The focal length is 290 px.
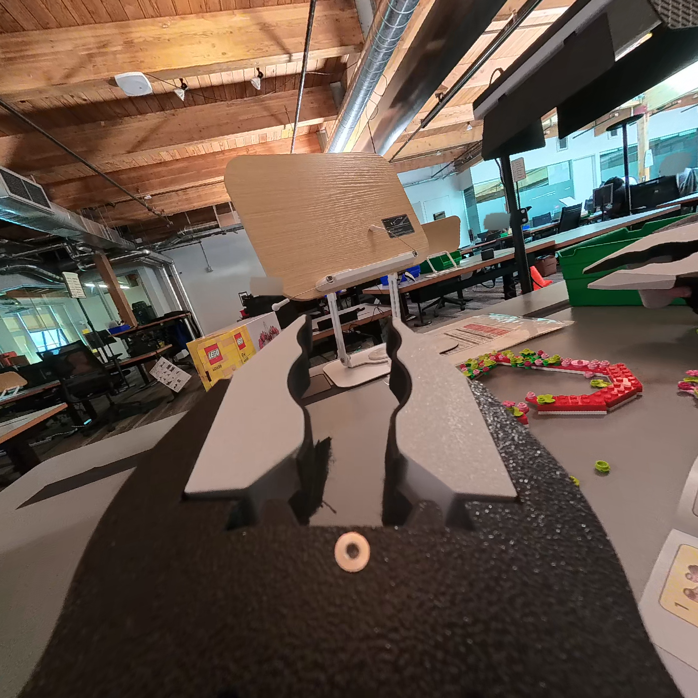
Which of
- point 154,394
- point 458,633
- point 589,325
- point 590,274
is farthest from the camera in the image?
point 154,394

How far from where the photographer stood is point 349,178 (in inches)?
20.75

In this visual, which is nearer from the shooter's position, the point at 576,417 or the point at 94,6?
the point at 576,417

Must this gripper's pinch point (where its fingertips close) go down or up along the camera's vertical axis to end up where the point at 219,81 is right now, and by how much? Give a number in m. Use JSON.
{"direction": "up", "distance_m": 3.094}

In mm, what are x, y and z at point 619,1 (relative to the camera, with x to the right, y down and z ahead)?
(345, -444, 374)

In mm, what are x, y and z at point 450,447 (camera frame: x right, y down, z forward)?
(25, 24, 72)

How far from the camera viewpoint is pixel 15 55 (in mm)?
2349

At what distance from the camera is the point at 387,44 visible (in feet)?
8.034

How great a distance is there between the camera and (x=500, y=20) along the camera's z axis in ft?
11.037

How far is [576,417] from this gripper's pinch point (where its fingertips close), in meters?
0.232

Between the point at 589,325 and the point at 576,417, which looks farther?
the point at 589,325

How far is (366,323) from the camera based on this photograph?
6.112 feet

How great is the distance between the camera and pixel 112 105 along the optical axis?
10.907 feet

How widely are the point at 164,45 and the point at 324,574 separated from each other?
13.217 feet

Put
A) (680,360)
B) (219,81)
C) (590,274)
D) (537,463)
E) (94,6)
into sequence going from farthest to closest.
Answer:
1. (219,81)
2. (94,6)
3. (590,274)
4. (680,360)
5. (537,463)

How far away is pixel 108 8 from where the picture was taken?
2.350 metres

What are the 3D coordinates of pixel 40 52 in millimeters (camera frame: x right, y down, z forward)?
(-2508, -2407, 2381)

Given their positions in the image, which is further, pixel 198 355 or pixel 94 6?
pixel 94 6

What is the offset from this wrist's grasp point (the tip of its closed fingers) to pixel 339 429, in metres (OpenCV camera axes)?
(-0.012, 0.111, 0.193)

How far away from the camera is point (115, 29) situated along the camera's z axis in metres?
2.463

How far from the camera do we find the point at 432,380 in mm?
93

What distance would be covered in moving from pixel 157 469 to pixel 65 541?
35.6 cm

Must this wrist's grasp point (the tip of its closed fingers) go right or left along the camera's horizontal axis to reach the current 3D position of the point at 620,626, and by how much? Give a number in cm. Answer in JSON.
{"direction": "right", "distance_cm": 4.2}

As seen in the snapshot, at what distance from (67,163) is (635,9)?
5.268 meters

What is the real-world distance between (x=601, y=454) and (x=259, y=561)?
254 mm

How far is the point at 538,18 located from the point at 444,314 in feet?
12.426

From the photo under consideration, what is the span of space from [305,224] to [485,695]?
49.6 cm
